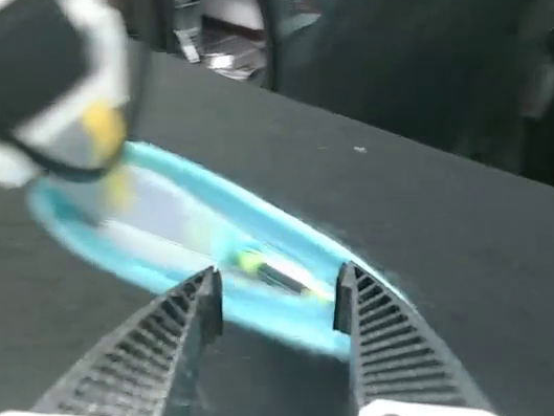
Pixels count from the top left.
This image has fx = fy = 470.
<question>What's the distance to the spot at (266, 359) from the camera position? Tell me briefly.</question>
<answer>Roughly 27.4 cm.</answer>
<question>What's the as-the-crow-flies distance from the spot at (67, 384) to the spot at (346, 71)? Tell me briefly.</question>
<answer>Roughly 69.5 cm in a straight line.</answer>
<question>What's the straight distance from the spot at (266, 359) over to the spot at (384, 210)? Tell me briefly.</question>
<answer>15.8 cm or so.</answer>
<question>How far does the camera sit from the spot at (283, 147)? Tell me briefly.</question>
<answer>It's 43.1 cm away.</answer>
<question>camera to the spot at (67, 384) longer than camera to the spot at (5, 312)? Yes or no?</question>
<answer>no</answer>
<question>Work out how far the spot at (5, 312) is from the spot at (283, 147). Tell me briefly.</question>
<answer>About 25.2 cm.</answer>
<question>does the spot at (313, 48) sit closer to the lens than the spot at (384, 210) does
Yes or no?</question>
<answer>no</answer>
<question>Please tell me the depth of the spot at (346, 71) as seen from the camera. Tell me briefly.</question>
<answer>Maybe 72.3 cm.</answer>
